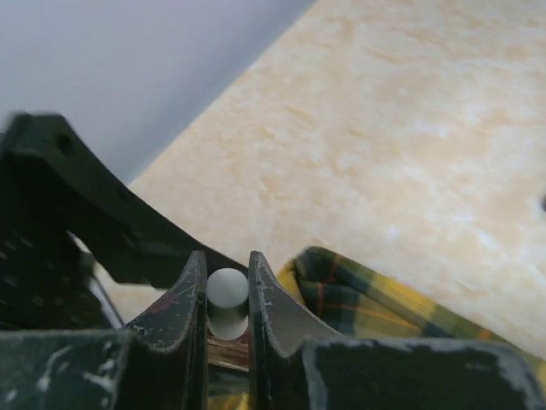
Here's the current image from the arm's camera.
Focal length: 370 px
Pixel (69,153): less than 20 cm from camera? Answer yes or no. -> yes
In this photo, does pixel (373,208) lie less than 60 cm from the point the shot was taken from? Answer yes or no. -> yes
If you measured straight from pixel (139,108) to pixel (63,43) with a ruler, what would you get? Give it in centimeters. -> 15.0 cm
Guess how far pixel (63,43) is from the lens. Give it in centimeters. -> 47.6 cm
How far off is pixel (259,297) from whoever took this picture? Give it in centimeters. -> 9.5 cm
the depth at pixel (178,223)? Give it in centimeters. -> 51.8 cm
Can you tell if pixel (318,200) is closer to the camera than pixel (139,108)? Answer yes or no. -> yes
